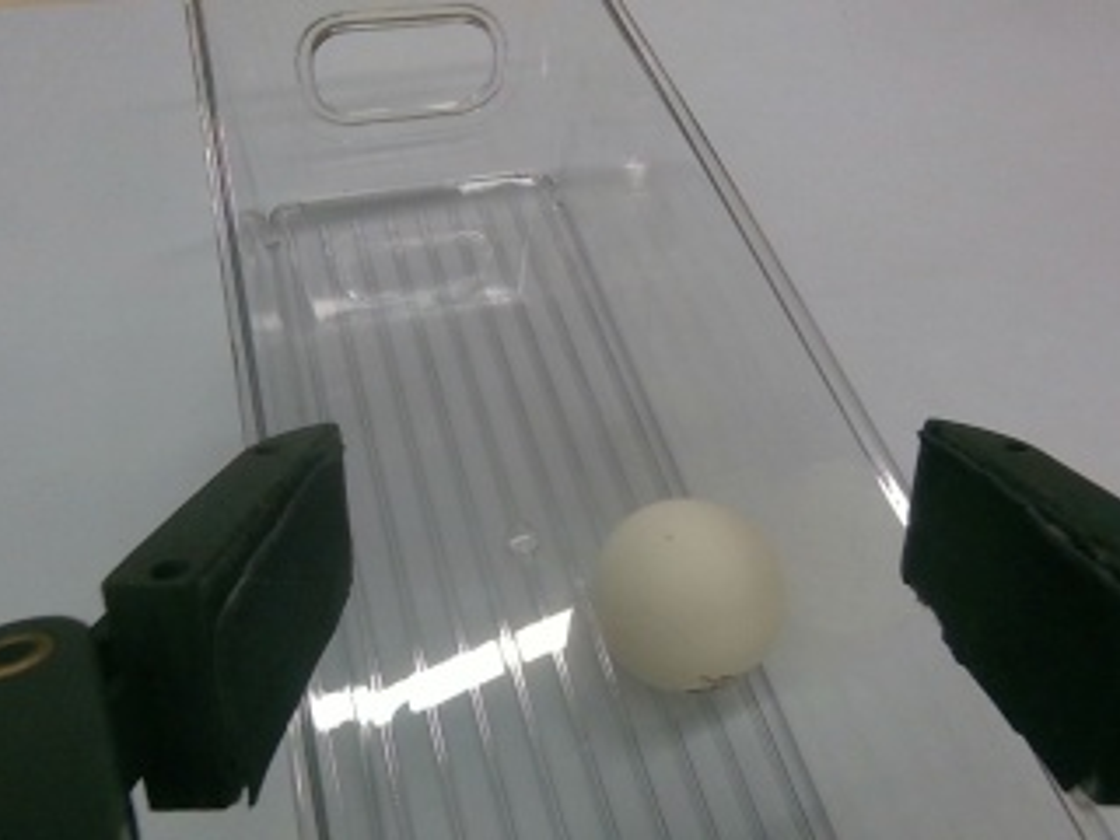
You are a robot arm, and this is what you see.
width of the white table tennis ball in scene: 3.9 centimeters
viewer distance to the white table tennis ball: 14.8 centimeters
